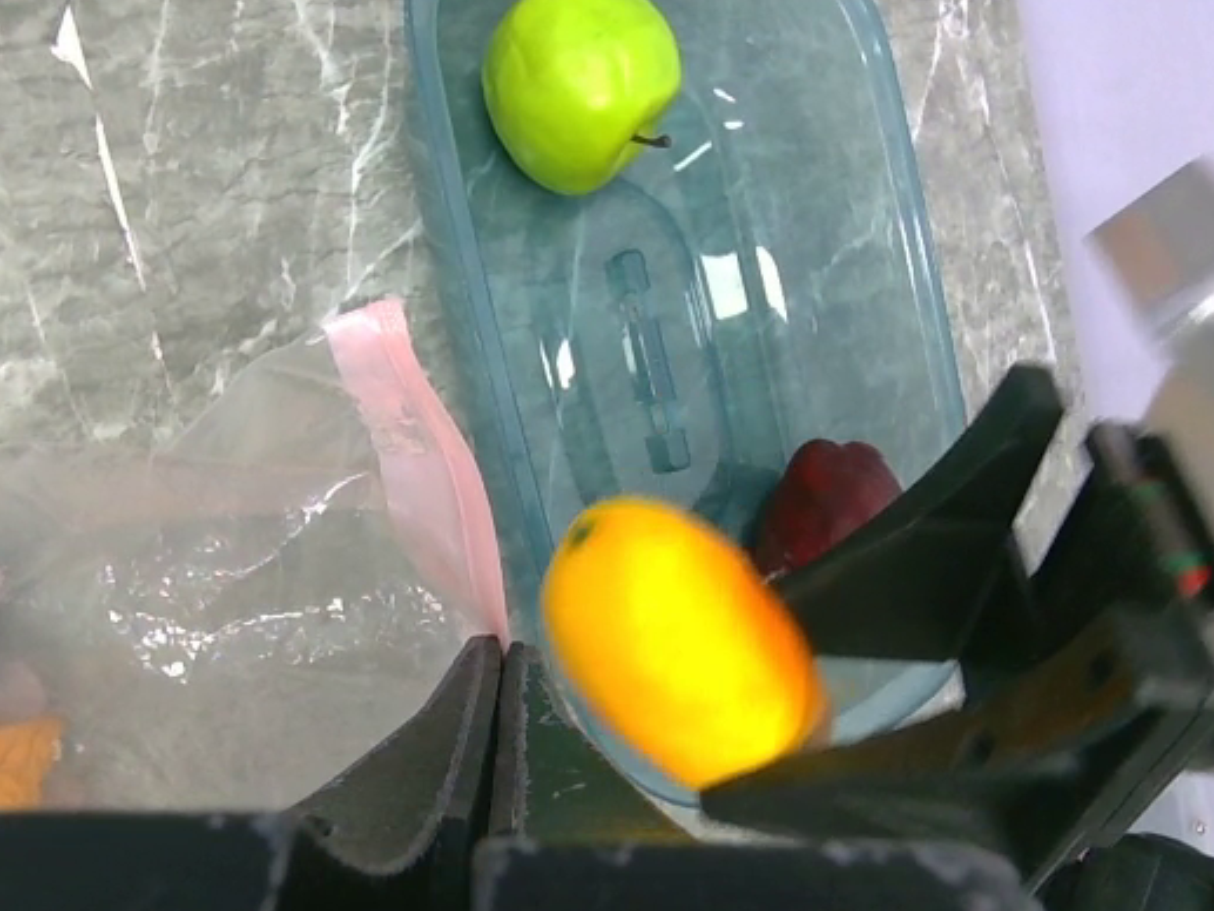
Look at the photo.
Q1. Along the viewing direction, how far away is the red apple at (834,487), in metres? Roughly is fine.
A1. 0.43 m

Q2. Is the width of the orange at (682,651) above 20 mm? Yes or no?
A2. yes

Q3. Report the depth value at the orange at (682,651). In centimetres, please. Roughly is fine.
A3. 22 cm

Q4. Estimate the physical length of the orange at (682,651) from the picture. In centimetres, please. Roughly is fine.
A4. 8 cm

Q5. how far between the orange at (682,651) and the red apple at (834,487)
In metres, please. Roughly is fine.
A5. 0.24 m

